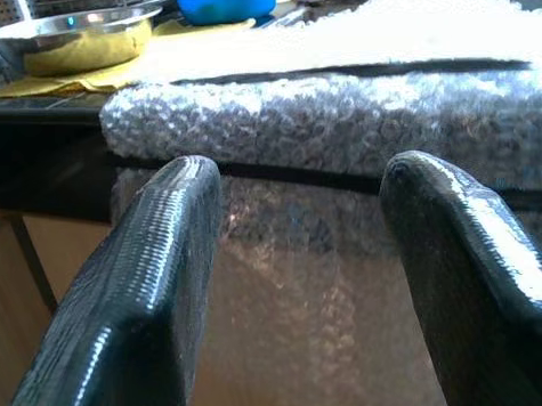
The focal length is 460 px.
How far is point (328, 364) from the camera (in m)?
0.28
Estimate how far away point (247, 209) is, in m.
0.28
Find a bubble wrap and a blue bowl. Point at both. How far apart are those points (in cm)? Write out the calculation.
Bubble wrap: pixel (540, 129), depth ≈ 20.7 cm
Blue bowl: pixel (201, 3), depth ≈ 60.7 cm
Gap in the image plane ≈ 27.5 cm
Depth gap = 60.7 − 20.7 = 40.0 cm
Distance = √(gap in the image plane² + depth gap²) = √(27.5² + 40.0²) = 48.5 cm
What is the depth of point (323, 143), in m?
0.25
